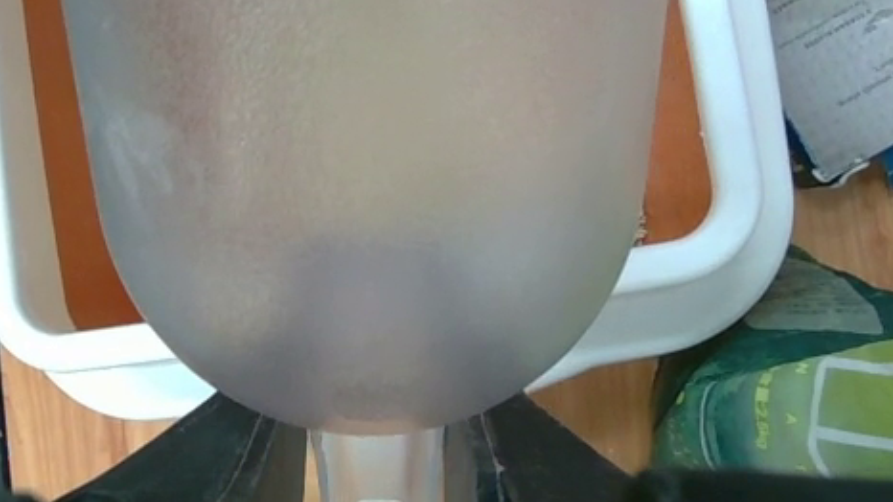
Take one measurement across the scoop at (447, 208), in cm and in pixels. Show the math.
Actual span ≈ 6.4 cm
Endpoints: (98, 208), (641, 208)
Span in pixels = 641 - 98 = 543 px
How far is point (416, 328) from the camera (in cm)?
8.9
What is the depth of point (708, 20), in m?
0.225
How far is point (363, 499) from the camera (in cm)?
12.7
